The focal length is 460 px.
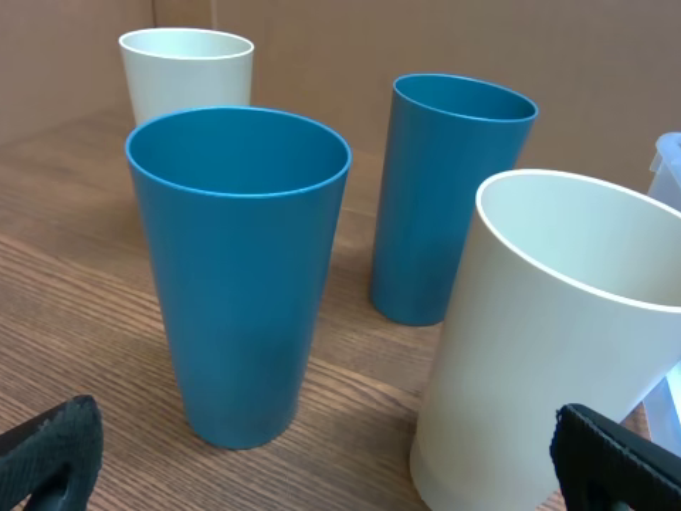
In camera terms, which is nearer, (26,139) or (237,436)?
(237,436)

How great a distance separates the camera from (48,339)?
0.987 ft

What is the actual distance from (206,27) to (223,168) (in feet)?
1.578

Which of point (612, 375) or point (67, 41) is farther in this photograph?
point (67, 41)

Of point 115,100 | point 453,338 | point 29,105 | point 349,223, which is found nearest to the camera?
point 453,338

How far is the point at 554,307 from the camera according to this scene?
144mm

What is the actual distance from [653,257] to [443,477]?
0.440 feet

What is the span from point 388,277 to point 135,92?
0.224 metres

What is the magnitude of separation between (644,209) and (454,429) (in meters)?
0.121

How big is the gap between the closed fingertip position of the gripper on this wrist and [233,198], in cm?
8.5

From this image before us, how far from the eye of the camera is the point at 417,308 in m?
0.344

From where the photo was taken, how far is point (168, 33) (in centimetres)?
34.8

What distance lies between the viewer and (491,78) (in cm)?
52.7

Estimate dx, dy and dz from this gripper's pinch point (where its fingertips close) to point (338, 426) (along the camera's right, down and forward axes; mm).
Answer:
(1, 69, 182)

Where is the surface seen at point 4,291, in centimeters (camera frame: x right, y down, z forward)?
(-24.6, 2.7, 33.1)

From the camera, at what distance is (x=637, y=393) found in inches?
6.24

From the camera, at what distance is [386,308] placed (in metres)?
0.356

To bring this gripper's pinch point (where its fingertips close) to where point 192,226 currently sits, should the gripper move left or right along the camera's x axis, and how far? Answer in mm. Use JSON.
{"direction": "left", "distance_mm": 50}

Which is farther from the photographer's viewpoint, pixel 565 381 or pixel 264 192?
pixel 264 192

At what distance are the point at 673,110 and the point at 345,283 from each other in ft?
1.298

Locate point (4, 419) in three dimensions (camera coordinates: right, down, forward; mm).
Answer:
(-188, 92, 252)

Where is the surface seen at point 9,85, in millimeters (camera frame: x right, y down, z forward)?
(-367, -188, 499)

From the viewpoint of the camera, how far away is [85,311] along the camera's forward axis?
0.325 meters

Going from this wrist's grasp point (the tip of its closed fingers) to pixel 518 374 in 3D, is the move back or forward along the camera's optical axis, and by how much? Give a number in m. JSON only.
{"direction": "forward", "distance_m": 0.068}

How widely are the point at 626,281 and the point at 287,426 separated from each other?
193 mm

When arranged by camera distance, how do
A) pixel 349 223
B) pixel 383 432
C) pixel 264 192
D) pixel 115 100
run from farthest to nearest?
pixel 115 100, pixel 349 223, pixel 383 432, pixel 264 192

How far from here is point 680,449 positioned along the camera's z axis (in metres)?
0.285
